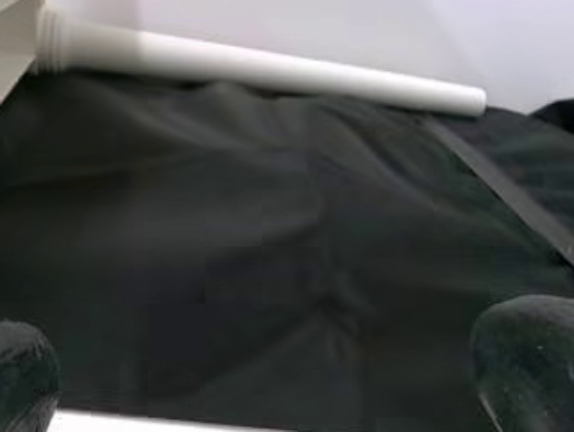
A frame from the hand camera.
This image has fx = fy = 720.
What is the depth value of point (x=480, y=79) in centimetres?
67.5cm

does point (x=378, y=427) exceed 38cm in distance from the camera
Nope

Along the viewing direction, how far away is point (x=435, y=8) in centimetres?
64.8cm

